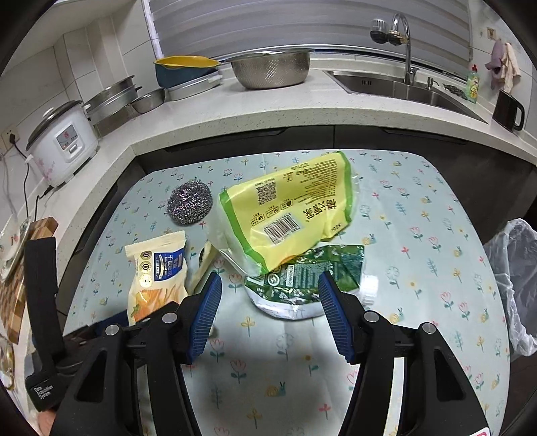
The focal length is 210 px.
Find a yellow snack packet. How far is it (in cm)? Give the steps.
Location: (269, 218)
Edge pixels: (265, 175), (305, 251)
Size in pixels = sqrt((305 - 265)**2 + (251 - 175)**2) = 86 px
Physical size ~ 7.9 cm
Distance = focal length * physical size / size in pixels = 210 * 7.9 / 86 = 19.3 cm
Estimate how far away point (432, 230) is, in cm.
21.9
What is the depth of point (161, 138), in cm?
41.7
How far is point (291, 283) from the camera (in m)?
0.19
